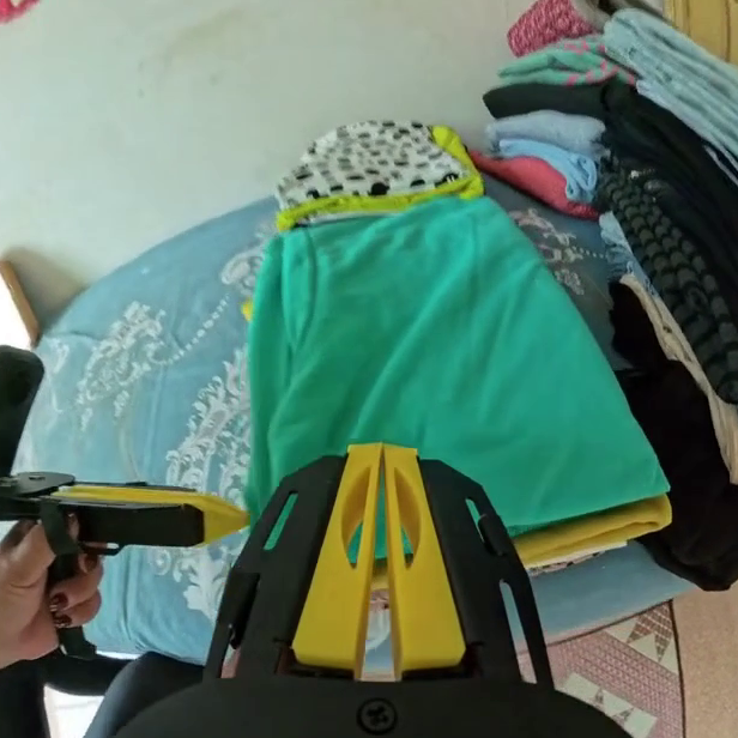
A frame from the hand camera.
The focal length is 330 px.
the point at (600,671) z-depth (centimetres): 54.1
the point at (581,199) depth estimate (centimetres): 60.6
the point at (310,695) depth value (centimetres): 3.5
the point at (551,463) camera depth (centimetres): 24.9
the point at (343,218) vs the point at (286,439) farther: point at (343,218)
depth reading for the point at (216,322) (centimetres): 69.7
